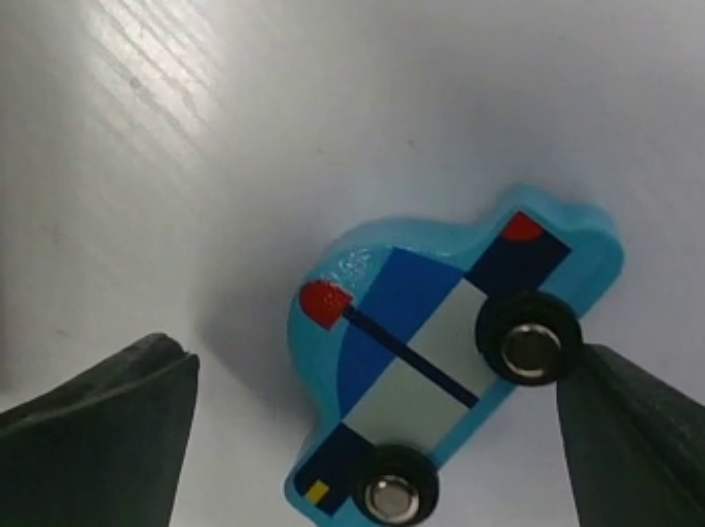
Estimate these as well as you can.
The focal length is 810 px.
- What's the distance between the gripper's fingertips and the blue toy car at x=446, y=359, in inches?
- Around 0.7 inches
